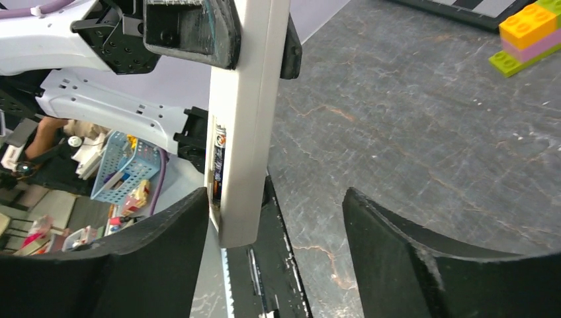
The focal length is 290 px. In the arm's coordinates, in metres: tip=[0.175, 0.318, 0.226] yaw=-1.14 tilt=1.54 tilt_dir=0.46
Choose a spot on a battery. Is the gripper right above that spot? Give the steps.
Battery: at (221, 130)
Spot straight below the gripper: (276, 192)
Offset right in the image ~ 0.001 m
Offset up in the image ~ 0.012 m
Image right, in the arm's axes = (cos(yaw), sin(yaw)) = (cos(-1.14), sin(-1.14)) = (0.418, -0.909)
Image up, in the arm's axes = (-sin(yaw), cos(yaw)) = (0.909, 0.418)
Move = offset right * image right + offset up * image up = 0.001 * (0.418, -0.909) + 0.012 * (0.909, 0.418) = (0.011, 0.004) m
New position = tip + move = (0.175, 0.318) + (0.011, 0.004) = (0.186, 0.322) m
Distance to move = sqrt(0.011**2 + 0.004**2) = 0.012 m
Lined up (within 0.02 m)? 0.012 < 0.02, so yes
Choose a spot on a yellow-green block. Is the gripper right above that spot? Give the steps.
Yellow-green block: at (505, 63)
Spot straight below the gripper: (276, 192)
Offset right in the image ~ 0.167 m
Offset up in the image ~ 0.202 m
Image right, in the arm's axes = (cos(yaw), sin(yaw)) = (cos(-1.14), sin(-1.14)) = (0.418, -0.909)
Image up, in the arm's axes = (-sin(yaw), cos(yaw)) = (0.909, 0.418)
Move = offset right * image right + offset up * image up = 0.167 * (0.418, -0.909) + 0.202 * (0.909, 0.418) = (0.253, -0.067) m
New position = tip + move = (0.175, 0.318) + (0.253, -0.067) = (0.428, 0.251) m
Distance to move = sqrt(0.253**2 + (-0.067)**2) = 0.262 m
Lined up (within 0.02 m)? 0.262 >= 0.02, so no
